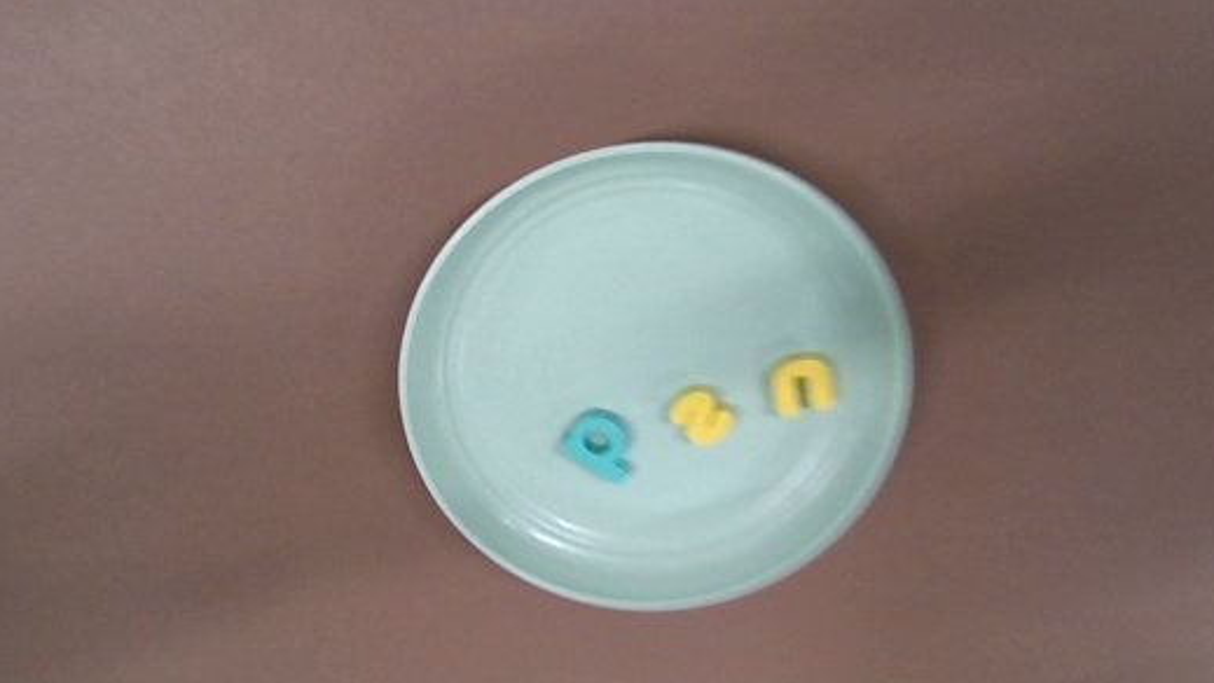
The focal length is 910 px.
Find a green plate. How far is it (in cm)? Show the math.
Pixel: (642, 281)
Edges: (401, 376), (911, 376)
Size in the image = 911 - 401 = 510 px
Actual size: about 19.7 cm
Distance = focal length * actual size / size in the image = 910 * 19.7 / 510 = 35.2 cm
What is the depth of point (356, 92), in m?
0.33
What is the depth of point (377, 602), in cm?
43.1
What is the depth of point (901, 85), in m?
0.33
